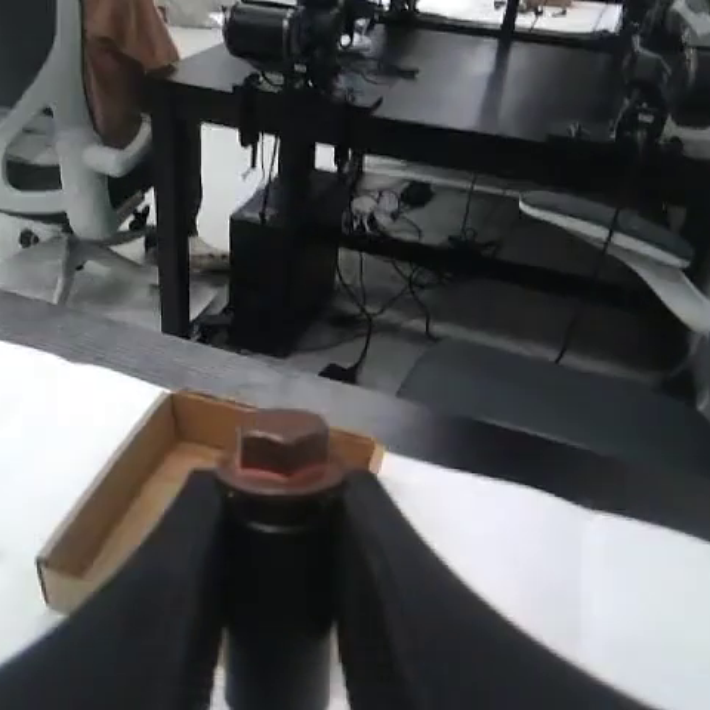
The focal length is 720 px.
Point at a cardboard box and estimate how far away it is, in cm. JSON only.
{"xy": [185, 435], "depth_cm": 51.1}
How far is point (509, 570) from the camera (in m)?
0.44
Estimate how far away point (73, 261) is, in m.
1.99
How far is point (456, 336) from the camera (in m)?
1.96
